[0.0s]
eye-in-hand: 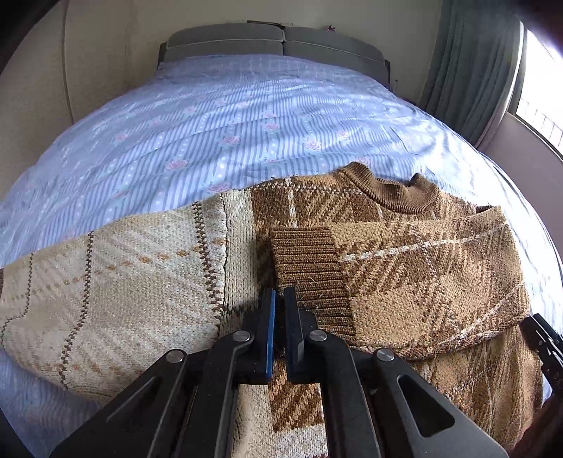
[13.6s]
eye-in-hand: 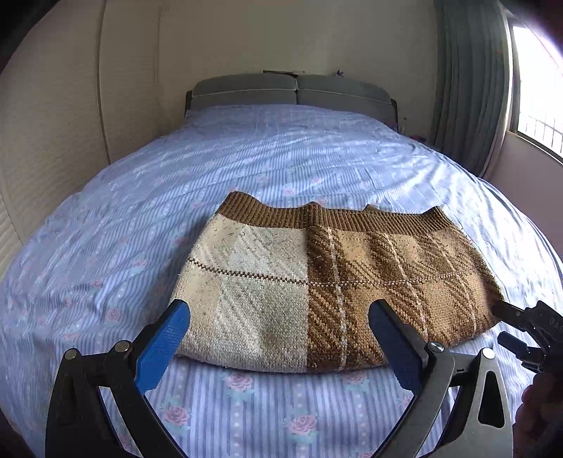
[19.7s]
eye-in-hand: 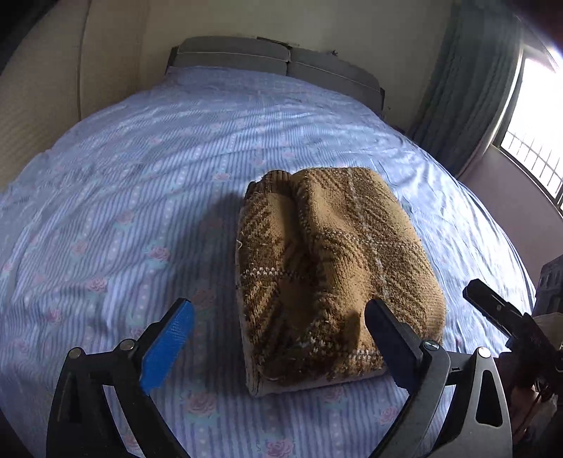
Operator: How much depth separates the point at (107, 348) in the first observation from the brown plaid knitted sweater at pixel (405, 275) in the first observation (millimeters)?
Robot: Around 65 millimeters.
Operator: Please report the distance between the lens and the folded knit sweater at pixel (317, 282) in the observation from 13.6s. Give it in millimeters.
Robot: Around 209 millimeters.
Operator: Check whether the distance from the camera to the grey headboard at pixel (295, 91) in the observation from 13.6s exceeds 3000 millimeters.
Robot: Nope.
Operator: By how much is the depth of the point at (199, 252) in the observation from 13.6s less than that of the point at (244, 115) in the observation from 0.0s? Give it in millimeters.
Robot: 81 millimeters.
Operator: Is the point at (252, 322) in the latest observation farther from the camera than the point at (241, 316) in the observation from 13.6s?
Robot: Nope.
